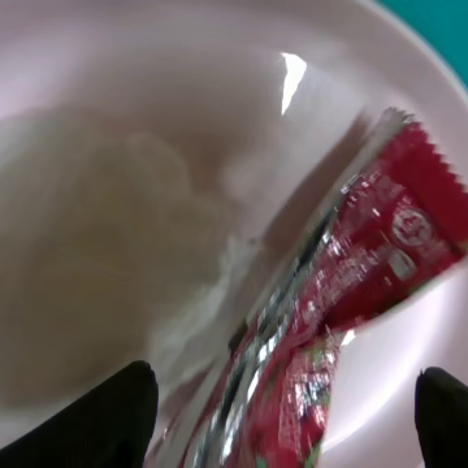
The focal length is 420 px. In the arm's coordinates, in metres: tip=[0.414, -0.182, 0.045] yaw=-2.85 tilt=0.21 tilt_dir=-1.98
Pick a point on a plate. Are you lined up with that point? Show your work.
Plate: pixel (256, 78)
Where the gripper would land: (279, 361)
Gap right in the picture ≈ -0.003 m
Gap up in the picture ≈ 0.067 m
Picture right, in the arm's axes = (cos(yaw), sin(yaw)) = (cos(-2.85), sin(-2.85)) = (-0.958, -0.287)
Picture up, in the arm's axes = (-sin(yaw), cos(yaw)) = (0.287, -0.958)
Move = gap right × picture right + gap up × picture up = -0.003 × (-0.958, -0.287) + 0.067 × (0.287, -0.958) = (0.022, -0.063) m
Target = tip + move = (0.414, -0.182) + (0.022, -0.063) = (0.436, -0.245) m
Length of the move = √(0.022² + (-0.063)²) = 0.067 m
Lined up (within 0.02 m)? 0.067 ≥ 0.02, so no
